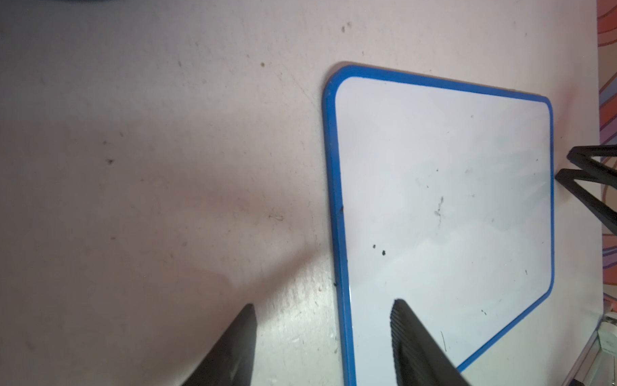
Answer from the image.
how far behind the point at (x=344, y=370), depth-wise, is the point at (x=443, y=190) in centimetres? Answer in JSON.
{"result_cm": 3.3}

I'd like to know the distance between the point at (x=443, y=190) and the point at (x=490, y=24). (Unit: centimetres) Answer in JSON.
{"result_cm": 14.6}

The point at (x=384, y=235) is less than 19 centimetres from camera, true? Answer in JSON.
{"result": true}

Could you estimate how far the point at (x=332, y=271) is from the camera in centimetres? Answer in JSON.
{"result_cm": 12.7}

I want to know how far the point at (x=384, y=235) is from the point at (x=111, y=311). (Unit: centimetres) Answer in JSON.
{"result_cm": 13.2}

camera to the point at (x=490, y=24) distance pls
(Unit: centimetres) Answer in JSON.
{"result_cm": 18.9}

Along the viewing direction, how far away is the point at (x=111, y=311) in centimetres? Answer in JSON.
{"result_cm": 8.4}

depth from camera for the point at (x=102, y=56)
(Unit: centimetres) Answer in JSON.
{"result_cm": 7.9}

